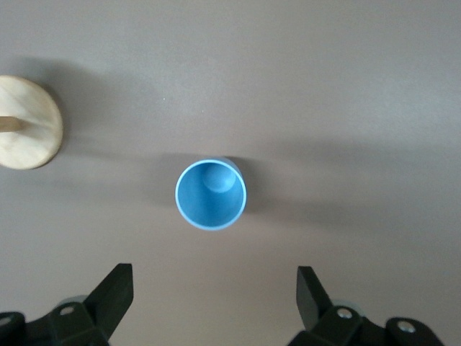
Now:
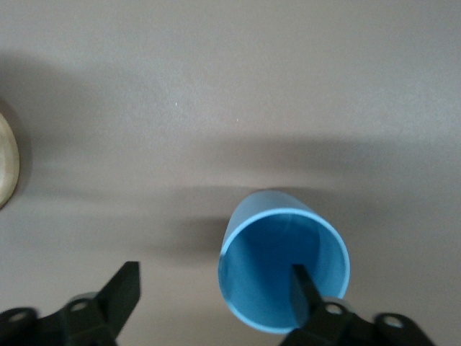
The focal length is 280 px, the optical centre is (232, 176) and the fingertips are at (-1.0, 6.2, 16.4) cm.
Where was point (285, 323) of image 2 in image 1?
[214, 224]
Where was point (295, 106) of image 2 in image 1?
[241, 103]
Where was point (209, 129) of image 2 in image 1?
[185, 116]
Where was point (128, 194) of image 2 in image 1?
[131, 155]
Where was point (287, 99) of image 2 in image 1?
[236, 98]
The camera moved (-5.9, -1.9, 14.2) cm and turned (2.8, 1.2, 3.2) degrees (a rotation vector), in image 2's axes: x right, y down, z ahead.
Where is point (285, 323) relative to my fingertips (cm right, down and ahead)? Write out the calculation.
Same point in image 1: (214, 224)
Lens distortion: small
Without the rotation = (214, 224) rotated by (-2.8, -1.2, -3.2) degrees = (211, 239)
Disparity in y = 239 - 323 = -84 px
Pixels from centre = 239 - 176 = 63 px
Depth = (focal length × move down - pixels from centre × move ahead) / disparity = (280 × (-1.9) - 63 × 14.2) / (-84) = (-532 - 894.6) / (-84) = -1426.6 / (-84) = 17.0 cm
Right of the camera = (x - centre x) × depth / focal length = (285 - 232) × 17.0 / 280 = 3.2 cm
Down from the camera = (y - centre y) × depth / focal length = (323 - 176) × 17.0 / 280 = 8.9 cm
Offset = (right, down, depth) - fingertips = (3.2, 8.9, 17.0) - (-1.0, 6.2, 16.4) = (4.2, 2.7, 0.6) cm
Between the fingers? no
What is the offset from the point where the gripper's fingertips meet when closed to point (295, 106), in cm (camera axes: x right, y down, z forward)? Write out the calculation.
Same point in image 1: (241, 103)
Lens distortion: small
Without the rotation = (241, 103) rotated by (-2.8, -1.2, -3.2) degrees = (231, 117)
Disparity in x = 231 - 295 = -64 px
Pixels from centre = 231 - 232 = -1 px
Depth = (focal length × move right - pixels from centre × move ahead) / disparity = (280 × (-5.9) - (-1) × 14.2) / (-64) = (-1652 - (-14.2)) / (-64) = -1637.8 / (-64) = 25.6 cm
Right of the camera = (x - centre x) × depth / focal length = (295 - 232) × 25.6 / 280 = 5.8 cm
Down from the camera = (y - centre y) × depth / focal length = (106 - 176) × 25.6 / 280 = -6.4 cm
Offset = (right, down, depth) - fingertips = (5.8, -6.4, 25.6) - (-1.0, 6.2, 16.4) = (6.8, -12.6, 9.2) cm
Between the fingers? no
